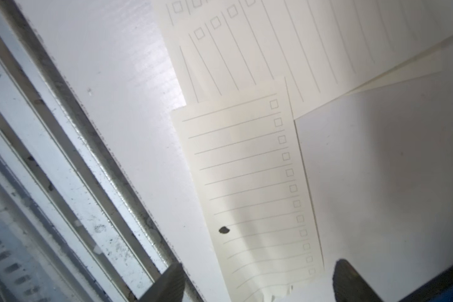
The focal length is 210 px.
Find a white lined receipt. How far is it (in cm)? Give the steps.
Location: (235, 132)
Edges: (227, 95), (290, 291)
Span in the image = sqrt((290 - 227)**2 + (291 - 95)**2) = 206 px
True span ~ 13.7 cm
Depth = focal length * true span / span in the image = 210 * 13.7 / 206 = 14.0 cm
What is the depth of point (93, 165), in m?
0.14
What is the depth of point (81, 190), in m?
0.14
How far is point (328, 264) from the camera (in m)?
0.15
